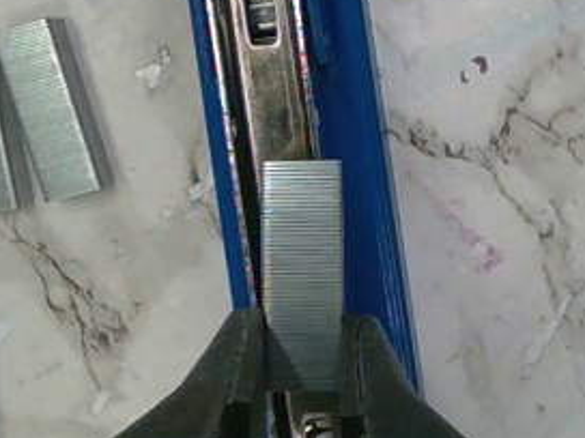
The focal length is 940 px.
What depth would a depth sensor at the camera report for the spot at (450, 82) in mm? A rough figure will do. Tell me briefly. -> The spot at (450, 82) sits 181 mm from the camera.
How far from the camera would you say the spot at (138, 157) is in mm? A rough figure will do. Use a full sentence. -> The camera is separated from the spot at (138, 157) by 194 mm.
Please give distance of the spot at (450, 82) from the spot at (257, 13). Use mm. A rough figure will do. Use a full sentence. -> The estimated distance from the spot at (257, 13) to the spot at (450, 82) is 45 mm.
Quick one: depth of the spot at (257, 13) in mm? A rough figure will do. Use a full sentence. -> The spot at (257, 13) lies at roughly 157 mm from the camera.
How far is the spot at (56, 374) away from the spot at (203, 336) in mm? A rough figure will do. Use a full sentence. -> The spot at (203, 336) lies at a distance from the spot at (56, 374) of about 34 mm.
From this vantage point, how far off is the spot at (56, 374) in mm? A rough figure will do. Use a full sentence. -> From the lens, the spot at (56, 374) is about 207 mm away.
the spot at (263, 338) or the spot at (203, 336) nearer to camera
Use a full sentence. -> Of the spot at (263, 338) and the spot at (203, 336), nearest the camera position is the spot at (263, 338).
